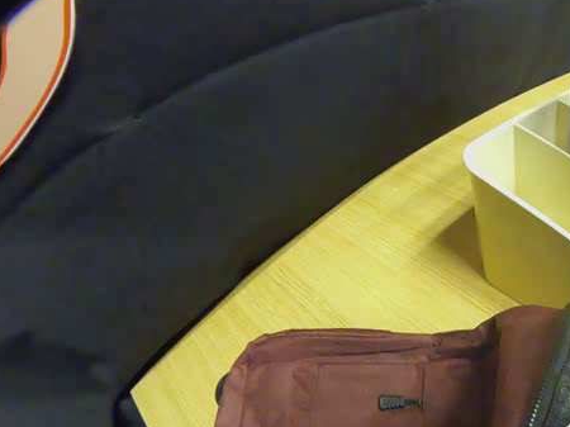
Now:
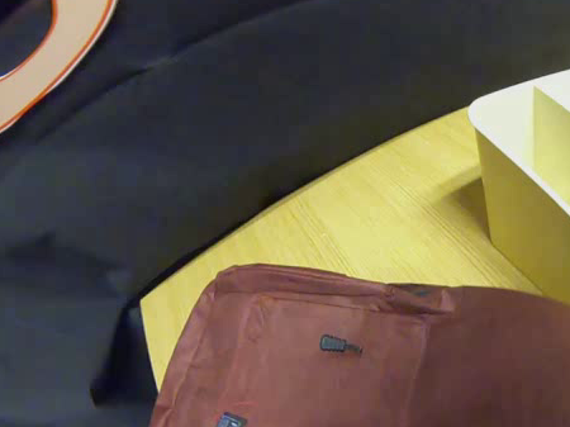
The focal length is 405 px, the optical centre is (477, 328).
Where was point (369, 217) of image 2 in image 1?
[357, 273]
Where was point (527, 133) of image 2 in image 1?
[512, 169]
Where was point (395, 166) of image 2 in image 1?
[369, 217]
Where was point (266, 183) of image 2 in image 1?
[244, 250]
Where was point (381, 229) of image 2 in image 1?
[374, 284]
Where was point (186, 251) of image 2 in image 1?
[171, 333]
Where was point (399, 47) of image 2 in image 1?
[362, 94]
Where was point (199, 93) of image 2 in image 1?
[169, 158]
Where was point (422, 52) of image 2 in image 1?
[383, 97]
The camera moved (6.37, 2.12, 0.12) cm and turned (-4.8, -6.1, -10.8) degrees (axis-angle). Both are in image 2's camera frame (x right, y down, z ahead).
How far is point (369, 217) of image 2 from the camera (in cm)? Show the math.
Same point in image 1: (357, 273)
Lens distortion: too large to triangulate
Estimated depth ≈ 50.5 cm
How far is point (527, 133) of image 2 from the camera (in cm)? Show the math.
Same point in image 1: (512, 169)
Lens distortion: too large to triangulate
Estimated depth ≈ 37.7 cm
